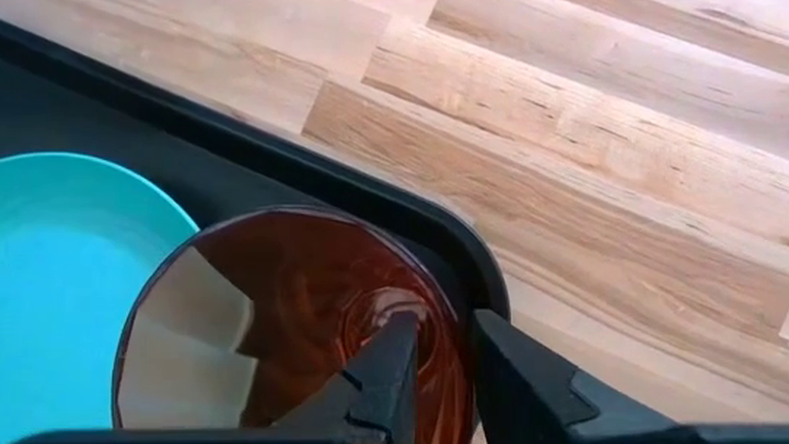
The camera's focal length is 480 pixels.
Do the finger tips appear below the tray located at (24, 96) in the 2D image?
Yes.
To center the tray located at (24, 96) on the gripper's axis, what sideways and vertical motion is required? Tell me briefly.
Just 10.4 in to the left and 1.6 in up.
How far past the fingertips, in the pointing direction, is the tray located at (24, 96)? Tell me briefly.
Still 9.2 in.
